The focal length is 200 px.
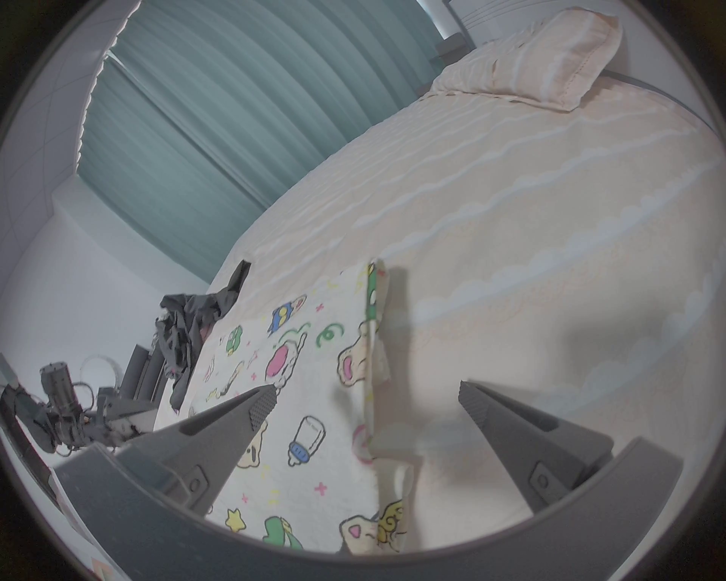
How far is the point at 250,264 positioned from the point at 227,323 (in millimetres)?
194

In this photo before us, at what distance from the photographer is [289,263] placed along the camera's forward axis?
0.330 m

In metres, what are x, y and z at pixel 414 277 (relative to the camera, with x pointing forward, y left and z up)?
(0.152, -0.041, 0.011)

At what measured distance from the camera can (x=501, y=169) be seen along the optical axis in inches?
6.03

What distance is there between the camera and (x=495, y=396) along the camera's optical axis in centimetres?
6.3

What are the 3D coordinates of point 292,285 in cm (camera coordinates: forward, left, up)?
(27.4, 10.2, 0.8)

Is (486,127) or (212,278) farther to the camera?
(212,278)

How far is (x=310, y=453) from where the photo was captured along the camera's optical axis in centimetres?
9.7

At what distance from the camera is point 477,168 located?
0.574ft

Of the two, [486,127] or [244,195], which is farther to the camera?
[244,195]

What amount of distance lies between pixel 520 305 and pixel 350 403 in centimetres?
11.2

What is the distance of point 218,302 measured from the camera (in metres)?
0.488

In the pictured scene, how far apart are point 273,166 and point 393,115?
97.7 centimetres

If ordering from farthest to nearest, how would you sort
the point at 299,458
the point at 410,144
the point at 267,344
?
the point at 410,144, the point at 267,344, the point at 299,458

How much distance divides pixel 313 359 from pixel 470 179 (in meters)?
0.227

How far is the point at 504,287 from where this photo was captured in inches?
4.12

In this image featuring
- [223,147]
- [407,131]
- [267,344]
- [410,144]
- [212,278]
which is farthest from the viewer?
[212,278]

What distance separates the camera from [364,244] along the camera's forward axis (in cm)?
21.9

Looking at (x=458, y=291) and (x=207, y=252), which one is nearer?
(x=458, y=291)

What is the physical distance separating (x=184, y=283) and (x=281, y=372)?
111.36 inches

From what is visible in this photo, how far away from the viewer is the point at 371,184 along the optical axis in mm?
315

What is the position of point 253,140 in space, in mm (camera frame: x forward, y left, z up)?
(1072, 779, 1078)

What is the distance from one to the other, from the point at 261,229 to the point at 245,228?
3.540ft
